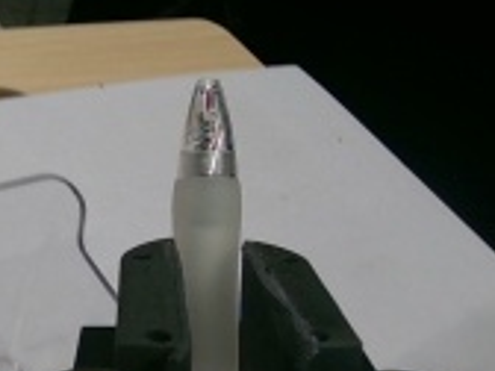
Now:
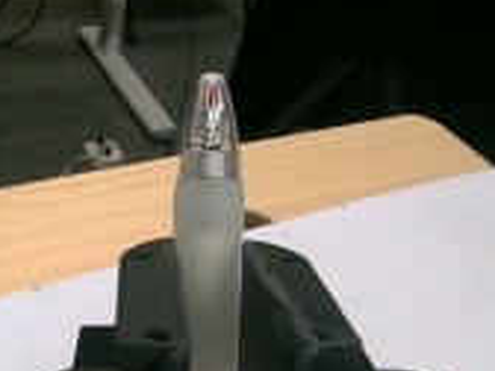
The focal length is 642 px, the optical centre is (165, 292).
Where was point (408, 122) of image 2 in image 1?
[195, 25]
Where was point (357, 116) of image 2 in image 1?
hidden
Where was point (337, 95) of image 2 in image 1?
hidden
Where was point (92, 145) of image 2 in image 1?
out of view
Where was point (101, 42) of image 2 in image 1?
out of view
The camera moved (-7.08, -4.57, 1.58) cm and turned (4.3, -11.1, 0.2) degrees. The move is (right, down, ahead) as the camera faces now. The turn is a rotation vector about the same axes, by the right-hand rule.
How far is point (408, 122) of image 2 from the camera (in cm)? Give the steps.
In image 1: (195, 25)
Lens distortion: small
Corrected for the turn = (195, 25) rotated by (-4.3, 11.1, -0.2) degrees = (319, 73)
Parallax in x = 319 - 408 = -89 px
Pixels from centre = 319 - 165 = 154 px
Depth = (focal length × move right - pixels from centre × move ahead) / parallax = (642 × (-7.08) - 154 × 1.58) / (-89) = (-4545.36 - 243.32) / (-89) = -4788.68 / (-89) = 53.8 cm
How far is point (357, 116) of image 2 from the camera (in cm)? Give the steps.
In image 1: hidden, so can't triangulate
Depth ≈ 137.6 cm
